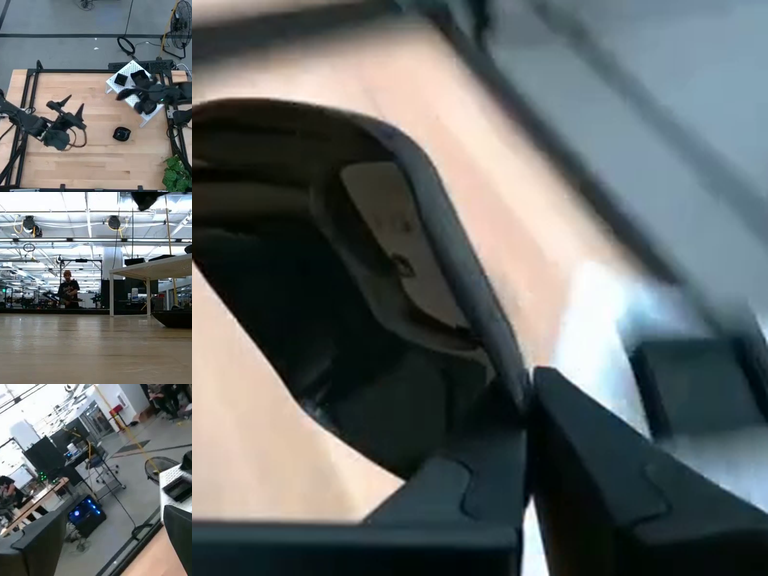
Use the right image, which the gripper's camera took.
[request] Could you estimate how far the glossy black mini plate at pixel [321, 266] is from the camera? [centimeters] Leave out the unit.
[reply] 12.2
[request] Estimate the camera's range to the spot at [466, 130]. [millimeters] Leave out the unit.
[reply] 631
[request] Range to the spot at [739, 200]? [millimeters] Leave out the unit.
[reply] 1916
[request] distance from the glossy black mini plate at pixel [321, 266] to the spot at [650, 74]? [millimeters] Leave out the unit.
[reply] 2356
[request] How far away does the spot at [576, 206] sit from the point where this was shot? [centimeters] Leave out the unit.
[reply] 58.8
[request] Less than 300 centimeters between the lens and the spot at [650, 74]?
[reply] Yes.
